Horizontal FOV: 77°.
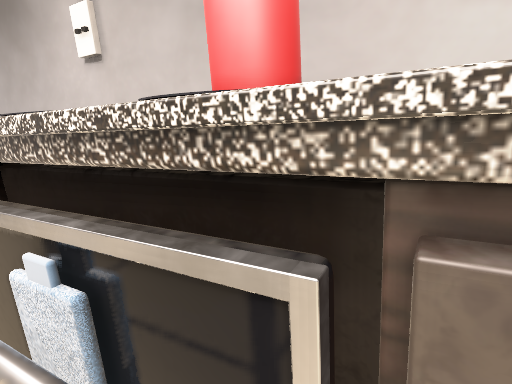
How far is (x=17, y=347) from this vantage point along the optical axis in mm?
715

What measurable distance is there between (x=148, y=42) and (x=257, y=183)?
50.03 inches

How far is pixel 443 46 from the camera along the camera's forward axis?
94.1cm

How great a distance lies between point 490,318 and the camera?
0.721ft

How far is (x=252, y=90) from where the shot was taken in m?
0.265

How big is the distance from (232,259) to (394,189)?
0.165 metres

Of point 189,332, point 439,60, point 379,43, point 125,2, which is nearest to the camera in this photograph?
point 189,332

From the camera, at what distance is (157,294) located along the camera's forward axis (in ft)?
1.327

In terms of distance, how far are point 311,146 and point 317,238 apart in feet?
0.899

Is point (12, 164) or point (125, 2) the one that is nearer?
point (12, 164)

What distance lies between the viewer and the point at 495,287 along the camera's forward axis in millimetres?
214

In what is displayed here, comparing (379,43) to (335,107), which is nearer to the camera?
(335,107)

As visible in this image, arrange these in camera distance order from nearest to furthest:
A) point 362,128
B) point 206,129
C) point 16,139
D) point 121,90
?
point 362,128 → point 206,129 → point 16,139 → point 121,90

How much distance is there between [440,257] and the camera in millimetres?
231

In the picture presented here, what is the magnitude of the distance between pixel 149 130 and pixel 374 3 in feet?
3.136

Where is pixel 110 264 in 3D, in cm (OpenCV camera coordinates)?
(-20.1, 10.0, 44.2)

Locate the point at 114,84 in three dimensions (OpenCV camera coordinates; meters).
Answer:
(-0.743, -0.564, 1.680)

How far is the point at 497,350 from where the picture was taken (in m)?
0.222

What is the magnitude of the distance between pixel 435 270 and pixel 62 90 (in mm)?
2226

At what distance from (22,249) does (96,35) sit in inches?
57.00

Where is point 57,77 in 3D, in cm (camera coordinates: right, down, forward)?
(-118.6, -68.4, 191.2)

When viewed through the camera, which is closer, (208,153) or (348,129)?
(348,129)

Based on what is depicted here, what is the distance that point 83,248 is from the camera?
45.0 centimetres
